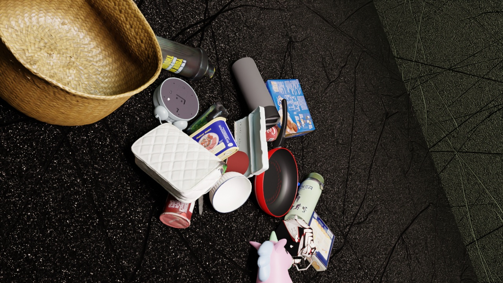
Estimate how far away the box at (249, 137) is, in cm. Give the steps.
Opposite edges: (251, 111), (257, 175)
Physical span: about 18.7 cm
Span in the image = sqrt((257 - 251)^2 + (175 - 111)^2) = 64 px
Focal length: about 360 px
Distance from the camera = focal length * physical span / span in the image = 360 * 18.7 / 64 = 105.2 cm
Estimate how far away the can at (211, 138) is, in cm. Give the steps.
Opposite edges: (204, 124), (227, 158)
Physical span: about 10.7 cm
Span in the image = sqrt((227 - 204)^2 + (158 - 124)^2) = 41 px
Distance from the camera = focal length * physical span / span in the image = 360 * 10.7 / 41 = 94.0 cm
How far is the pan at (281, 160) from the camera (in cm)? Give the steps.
Opposite edges: (285, 99), (274, 216)
Physical span: about 36.0 cm
Span in the image = sqrt((285 - 274)^2 + (216 - 99)^2) = 118 px
Distance from the camera = focal length * physical span / span in the image = 360 * 36.0 / 118 = 109.8 cm
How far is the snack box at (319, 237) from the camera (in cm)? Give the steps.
Opposite edges: (319, 217), (316, 271)
Physical span: about 18.1 cm
Span in the image = sqrt((319 - 316)^2 + (271 - 217)^2) = 54 px
Distance from the camera = focal length * physical span / span in the image = 360 * 18.1 / 54 = 120.7 cm
